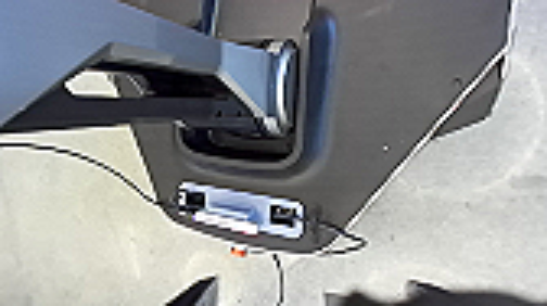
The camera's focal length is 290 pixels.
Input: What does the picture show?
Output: A dark angular panel with a grey arm-like part over it, a small pale fitting near its lower edge, and thin black cables on a light grey surface.
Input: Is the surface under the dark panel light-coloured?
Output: Yes, it's light grey.
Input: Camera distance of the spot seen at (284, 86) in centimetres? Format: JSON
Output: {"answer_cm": 34.7}
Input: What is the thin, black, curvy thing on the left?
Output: Cable
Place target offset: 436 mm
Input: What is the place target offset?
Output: The place target offset is 436 mm.
